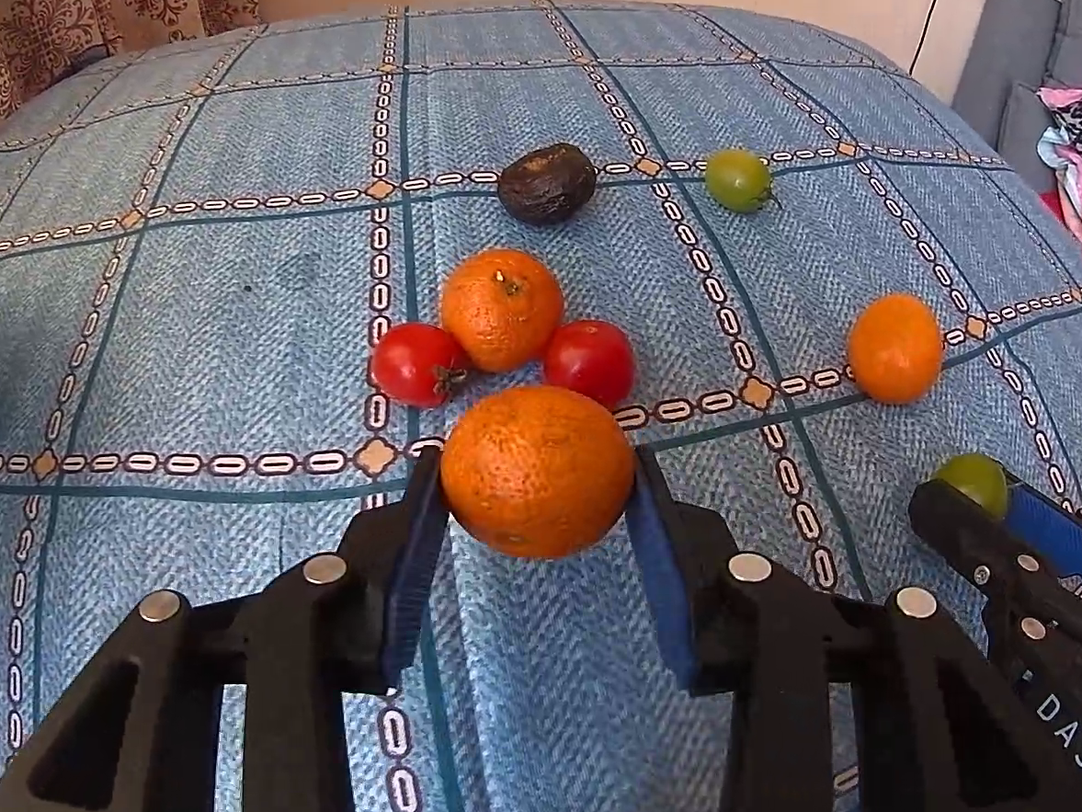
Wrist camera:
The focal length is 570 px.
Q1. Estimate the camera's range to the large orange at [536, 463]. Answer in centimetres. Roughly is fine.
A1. Around 10 centimetres.

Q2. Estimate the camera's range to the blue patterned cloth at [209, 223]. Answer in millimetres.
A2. I'd say 218 millimetres.

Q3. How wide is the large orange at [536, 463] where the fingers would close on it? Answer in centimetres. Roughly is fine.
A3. Roughly 4 centimetres.

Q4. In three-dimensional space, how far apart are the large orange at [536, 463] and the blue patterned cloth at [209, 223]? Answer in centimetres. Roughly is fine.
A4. Just about 20 centimetres.

